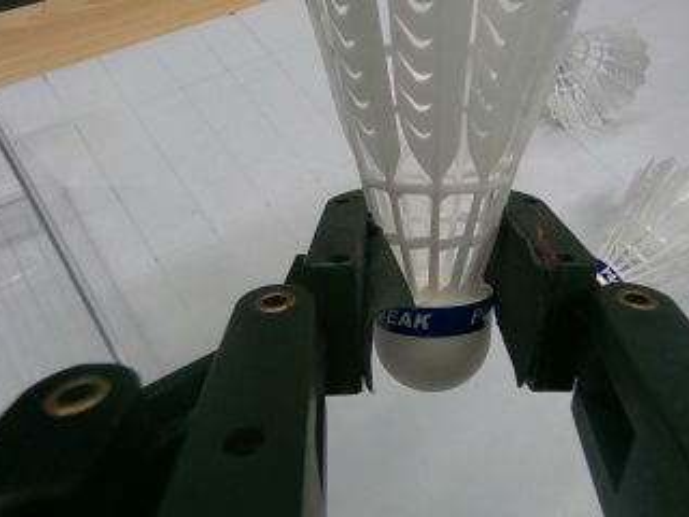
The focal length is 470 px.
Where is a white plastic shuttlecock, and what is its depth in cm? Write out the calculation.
Location: (677, 231)
Edge pixels: (646, 166), (680, 275)
Size in pixels = sqrt((680 - 646)^2 + (275 - 166)^2) = 114 px
Real size: about 5.5 cm
Distance from the camera = focal length * real size / size in pixels = 470 * 5.5 / 114 = 22.7 cm
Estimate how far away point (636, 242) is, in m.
0.216
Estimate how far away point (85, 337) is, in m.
0.200
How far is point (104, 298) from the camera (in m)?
0.210
